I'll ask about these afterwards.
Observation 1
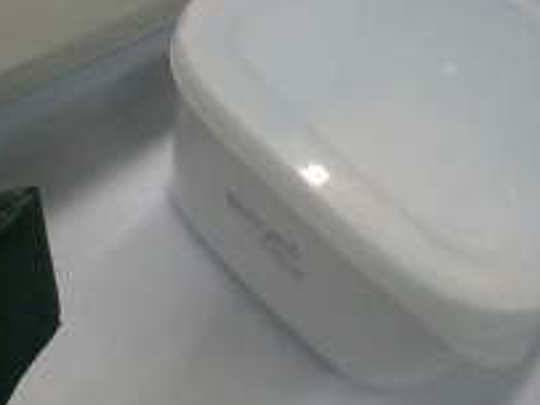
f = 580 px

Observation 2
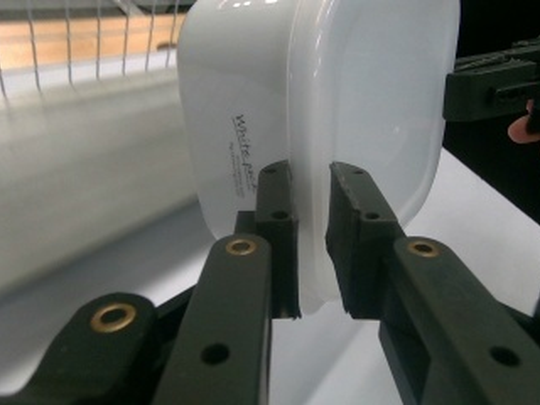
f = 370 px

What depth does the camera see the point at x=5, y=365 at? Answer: 204 millimetres
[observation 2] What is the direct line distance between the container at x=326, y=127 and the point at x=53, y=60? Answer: 335 millimetres
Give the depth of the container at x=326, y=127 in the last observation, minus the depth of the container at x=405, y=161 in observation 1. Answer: -24 millimetres
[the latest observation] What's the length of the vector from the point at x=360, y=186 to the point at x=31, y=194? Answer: 244 millimetres
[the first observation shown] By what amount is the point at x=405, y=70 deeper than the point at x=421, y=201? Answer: 25 millimetres
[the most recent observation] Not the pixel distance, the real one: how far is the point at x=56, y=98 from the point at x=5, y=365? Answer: 212 millimetres
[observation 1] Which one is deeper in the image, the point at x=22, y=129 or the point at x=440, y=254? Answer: the point at x=22, y=129
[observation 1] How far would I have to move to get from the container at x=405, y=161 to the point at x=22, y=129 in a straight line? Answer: 128 millimetres
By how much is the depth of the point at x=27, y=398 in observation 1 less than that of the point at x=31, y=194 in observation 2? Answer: 111 millimetres
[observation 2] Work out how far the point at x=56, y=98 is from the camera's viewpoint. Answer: 316 millimetres
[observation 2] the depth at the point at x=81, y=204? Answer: 264 millimetres
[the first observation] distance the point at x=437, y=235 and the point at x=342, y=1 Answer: 77 millimetres
